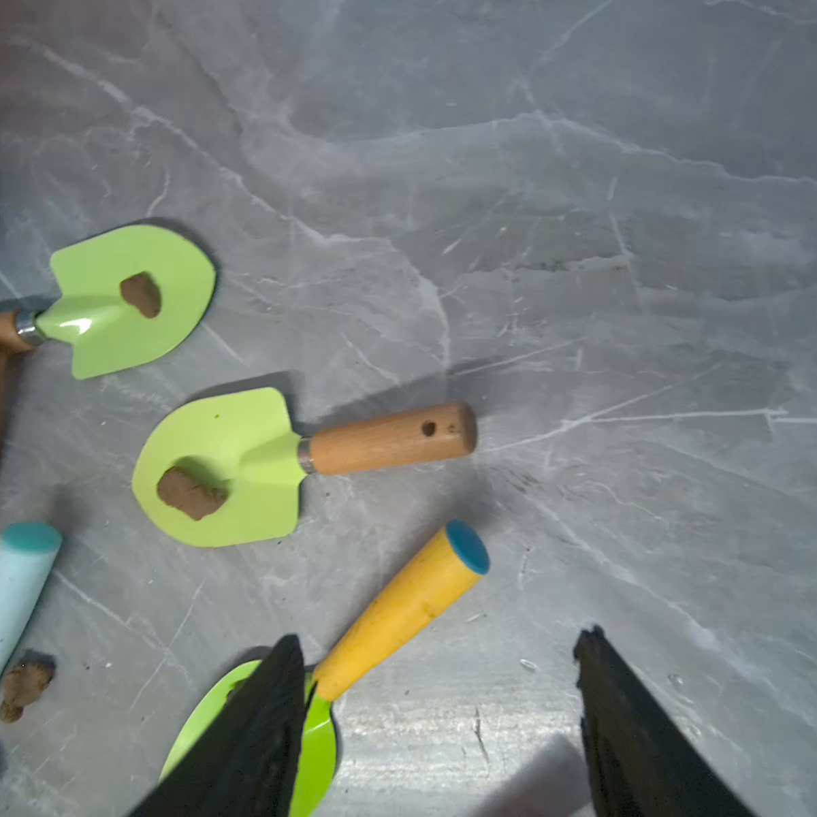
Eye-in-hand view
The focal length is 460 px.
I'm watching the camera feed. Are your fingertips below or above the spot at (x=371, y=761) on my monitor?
Above.
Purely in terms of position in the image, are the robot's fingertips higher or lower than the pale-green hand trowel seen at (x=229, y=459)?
Lower.
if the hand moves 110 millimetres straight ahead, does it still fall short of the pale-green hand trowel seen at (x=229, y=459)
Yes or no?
Yes.
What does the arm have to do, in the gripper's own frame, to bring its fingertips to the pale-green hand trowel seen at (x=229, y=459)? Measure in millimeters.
116 millimetres to the left, then 49 millimetres down, then 142 millimetres forward.
